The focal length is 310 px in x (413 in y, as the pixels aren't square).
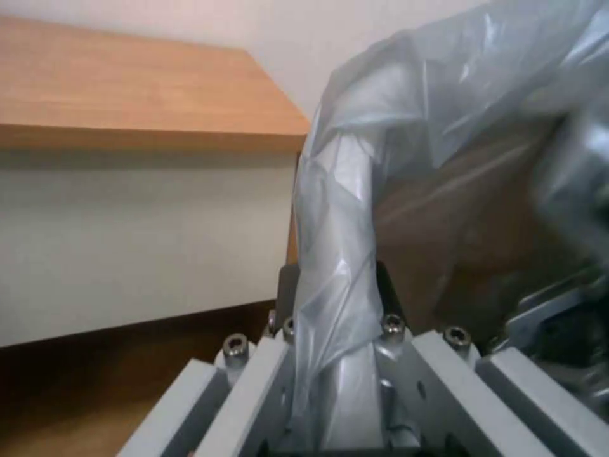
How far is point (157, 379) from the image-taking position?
1.674 feet

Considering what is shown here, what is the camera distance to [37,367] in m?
0.484

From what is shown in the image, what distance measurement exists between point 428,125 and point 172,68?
0.354 metres

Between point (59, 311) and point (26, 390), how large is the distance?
0.276 meters

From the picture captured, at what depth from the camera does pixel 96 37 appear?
0.421m

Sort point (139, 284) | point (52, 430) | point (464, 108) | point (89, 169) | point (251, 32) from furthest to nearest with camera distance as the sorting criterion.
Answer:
point (251, 32) > point (52, 430) > point (139, 284) > point (89, 169) > point (464, 108)

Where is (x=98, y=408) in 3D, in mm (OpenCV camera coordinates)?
(-311, 200, 462)

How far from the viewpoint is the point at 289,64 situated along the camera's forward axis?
23.37 inches

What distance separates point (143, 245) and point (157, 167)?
0.064m

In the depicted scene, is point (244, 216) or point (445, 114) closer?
point (445, 114)

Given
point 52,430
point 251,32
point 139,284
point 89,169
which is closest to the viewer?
point 89,169

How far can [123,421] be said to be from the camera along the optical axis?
0.458m

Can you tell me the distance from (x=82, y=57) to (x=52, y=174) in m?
0.164

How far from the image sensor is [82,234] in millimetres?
272

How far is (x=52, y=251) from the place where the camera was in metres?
0.268

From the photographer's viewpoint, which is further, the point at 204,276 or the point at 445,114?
the point at 204,276

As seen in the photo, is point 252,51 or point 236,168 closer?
point 236,168

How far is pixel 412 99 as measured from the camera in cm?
12.5

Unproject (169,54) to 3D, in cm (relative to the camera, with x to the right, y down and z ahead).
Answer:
(-18.9, -18.9, 43.0)

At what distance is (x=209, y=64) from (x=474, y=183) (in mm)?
381

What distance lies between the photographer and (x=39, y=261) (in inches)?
10.53

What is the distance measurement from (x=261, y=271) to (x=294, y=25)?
384 millimetres

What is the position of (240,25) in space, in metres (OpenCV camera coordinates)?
(-0.110, -0.272, 0.533)
